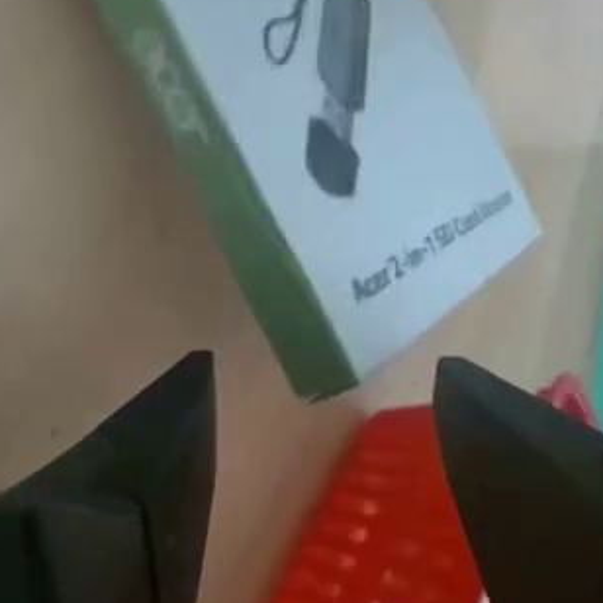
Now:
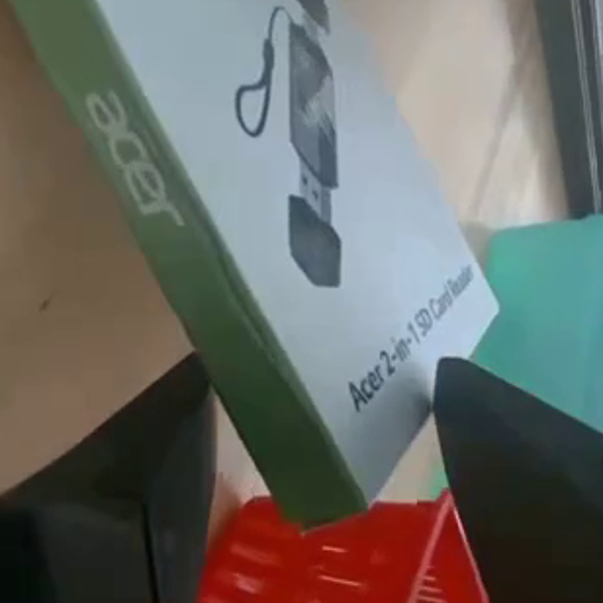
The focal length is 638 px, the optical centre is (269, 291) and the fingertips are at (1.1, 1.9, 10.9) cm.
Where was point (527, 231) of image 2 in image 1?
out of view
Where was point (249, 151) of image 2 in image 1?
[274, 77]
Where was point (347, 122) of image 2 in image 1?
[381, 47]
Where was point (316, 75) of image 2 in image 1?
[352, 6]
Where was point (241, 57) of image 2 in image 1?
out of view
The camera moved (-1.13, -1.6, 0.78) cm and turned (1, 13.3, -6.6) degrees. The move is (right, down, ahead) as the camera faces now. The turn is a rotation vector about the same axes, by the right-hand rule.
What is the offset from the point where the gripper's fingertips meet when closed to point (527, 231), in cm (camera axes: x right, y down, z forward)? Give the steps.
In image 1: out of view, so can't triangulate
Depth by eye ≈ 33.2 cm
Right of the camera = (x - centre x) · depth / focal length = (527 - 269) · 33.2 / 638 = 13.4 cm
Down from the camera = (y - centre y) · depth / focal length = (231 - 291) · 33.2 / 638 = -3.1 cm
From the fingertips = (right, down, depth) - fingertips = (13.4, -3.1, 33.2) - (1.1, 1.9, 10.9) = (12.3, -5.0, 22.3) cm
Between the fingers? no
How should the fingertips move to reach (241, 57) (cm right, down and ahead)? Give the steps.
In image 1: out of view, so can't triangulate
Depth by eye ≈ 10.1 cm
Right of the camera = (x - centre x) · depth / focal length = (241 - 269) · 10.1 / 638 = -0.4 cm
Down from the camera = (y - centre y) · depth / focal length = (57 - 291) · 10.1 / 638 = -3.7 cm
From the fingertips = (right, down, depth) - fingertips = (-0.4, -3.7, 10.1) - (1.1, 1.9, 10.9) = (-1.5, -5.6, -0.8) cm
Between the fingers? no
